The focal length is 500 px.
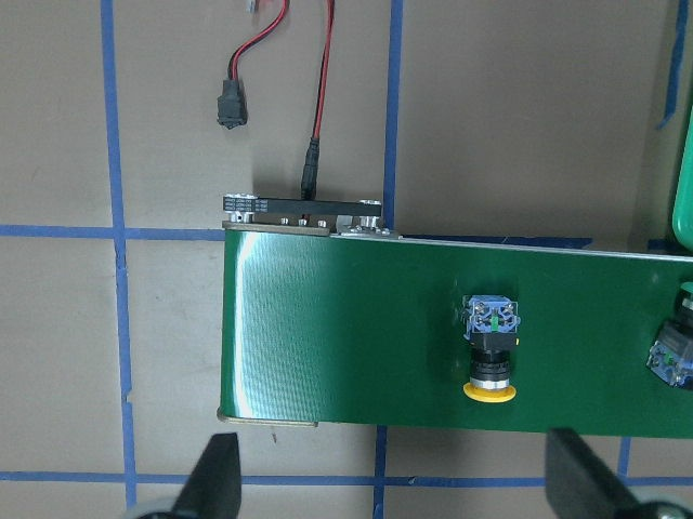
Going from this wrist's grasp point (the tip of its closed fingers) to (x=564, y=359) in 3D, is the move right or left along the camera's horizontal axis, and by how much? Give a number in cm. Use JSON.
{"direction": "right", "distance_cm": 15.8}

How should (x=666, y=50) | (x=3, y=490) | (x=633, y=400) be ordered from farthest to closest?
(x=3, y=490)
(x=666, y=50)
(x=633, y=400)

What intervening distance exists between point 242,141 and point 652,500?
0.533m

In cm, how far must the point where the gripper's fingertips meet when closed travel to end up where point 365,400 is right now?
24.5

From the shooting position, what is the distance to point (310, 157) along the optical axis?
437 millimetres

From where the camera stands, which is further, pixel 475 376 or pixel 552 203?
pixel 552 203

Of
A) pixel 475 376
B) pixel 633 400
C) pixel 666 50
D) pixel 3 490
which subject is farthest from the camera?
pixel 3 490

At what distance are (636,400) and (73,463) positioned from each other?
51.2cm

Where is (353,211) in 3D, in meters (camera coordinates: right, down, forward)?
(0.003, -0.040, 0.404)

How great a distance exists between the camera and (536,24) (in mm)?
429

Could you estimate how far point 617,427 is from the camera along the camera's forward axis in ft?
1.341

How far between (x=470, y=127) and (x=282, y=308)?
0.748 ft

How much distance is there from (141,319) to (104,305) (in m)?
0.035

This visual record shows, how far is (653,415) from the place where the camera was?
16.12 inches

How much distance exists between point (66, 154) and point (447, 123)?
1.095ft

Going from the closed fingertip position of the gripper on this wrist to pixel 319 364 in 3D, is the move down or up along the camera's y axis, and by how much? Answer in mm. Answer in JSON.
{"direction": "down", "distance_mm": 24}

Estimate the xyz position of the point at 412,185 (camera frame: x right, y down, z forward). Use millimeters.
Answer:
(56, -68, 448)

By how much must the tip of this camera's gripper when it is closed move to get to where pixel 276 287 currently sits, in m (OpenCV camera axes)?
(-0.068, -0.038, 0.225)

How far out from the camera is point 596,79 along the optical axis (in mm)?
438

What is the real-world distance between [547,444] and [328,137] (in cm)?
34.5

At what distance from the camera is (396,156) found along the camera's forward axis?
1.456 ft

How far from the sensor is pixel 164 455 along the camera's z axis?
48.4 centimetres

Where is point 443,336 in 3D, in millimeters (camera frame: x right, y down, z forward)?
(74, 59, 393)

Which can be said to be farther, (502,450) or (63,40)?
(502,450)

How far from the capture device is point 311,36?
426 millimetres

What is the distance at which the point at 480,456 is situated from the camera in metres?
0.492

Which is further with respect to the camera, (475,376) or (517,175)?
(517,175)
